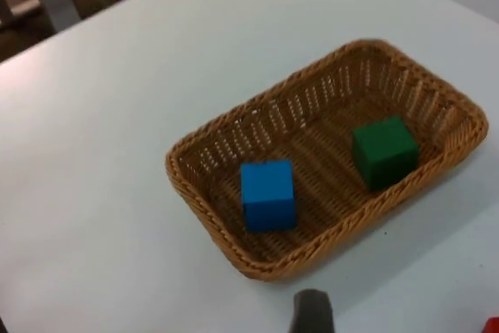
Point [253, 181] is 2.4 in above the table.
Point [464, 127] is 2.1 in above the table.
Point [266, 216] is 1.5 in above the table.
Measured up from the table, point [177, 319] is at 0.0 in.
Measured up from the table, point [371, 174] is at 1.7 in.
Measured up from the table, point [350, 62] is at 2.3 in.
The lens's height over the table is 18.1 in.
